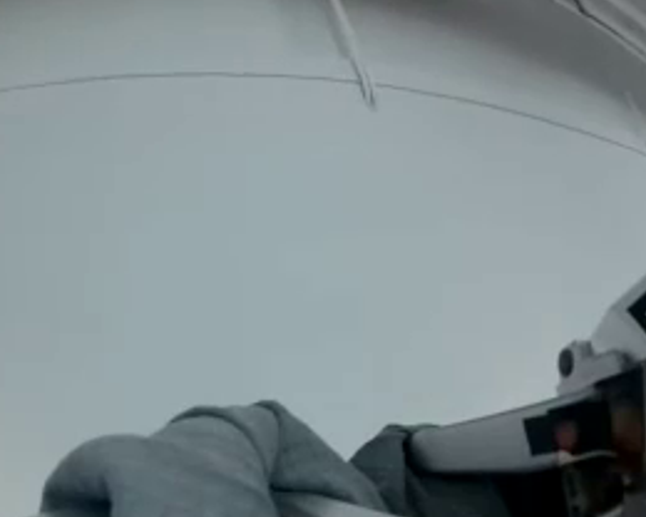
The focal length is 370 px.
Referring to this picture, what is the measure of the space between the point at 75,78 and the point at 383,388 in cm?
145.2

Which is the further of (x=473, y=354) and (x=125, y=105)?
(x=473, y=354)

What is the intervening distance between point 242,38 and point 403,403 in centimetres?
144.5

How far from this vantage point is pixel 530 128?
1.891 m

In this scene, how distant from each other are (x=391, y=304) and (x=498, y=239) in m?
0.596

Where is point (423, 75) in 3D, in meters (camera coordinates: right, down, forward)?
(0.479, -0.819, 1.696)

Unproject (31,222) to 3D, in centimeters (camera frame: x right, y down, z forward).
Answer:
(-81.6, -12.9, 85.5)

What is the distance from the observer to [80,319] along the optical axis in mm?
828

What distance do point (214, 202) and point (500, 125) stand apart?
1.432 metres

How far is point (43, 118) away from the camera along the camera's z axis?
0.976 meters

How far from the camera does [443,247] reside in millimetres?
1370

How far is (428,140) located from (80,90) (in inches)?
51.62

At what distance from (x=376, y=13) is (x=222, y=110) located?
107.6cm

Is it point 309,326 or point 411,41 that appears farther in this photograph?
point 411,41

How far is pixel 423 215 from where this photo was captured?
1.385m

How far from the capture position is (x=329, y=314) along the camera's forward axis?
3.639 ft

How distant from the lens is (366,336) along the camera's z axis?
1132mm

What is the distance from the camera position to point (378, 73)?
1.586m

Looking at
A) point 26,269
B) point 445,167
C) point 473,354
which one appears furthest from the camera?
point 445,167

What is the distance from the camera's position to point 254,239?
1.101m

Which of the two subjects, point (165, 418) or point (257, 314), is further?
point (257, 314)

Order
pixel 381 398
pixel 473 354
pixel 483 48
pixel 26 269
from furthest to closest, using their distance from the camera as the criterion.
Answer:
pixel 483 48 → pixel 473 354 → pixel 381 398 → pixel 26 269

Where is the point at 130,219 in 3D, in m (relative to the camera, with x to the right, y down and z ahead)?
(-0.541, -0.123, 0.975)
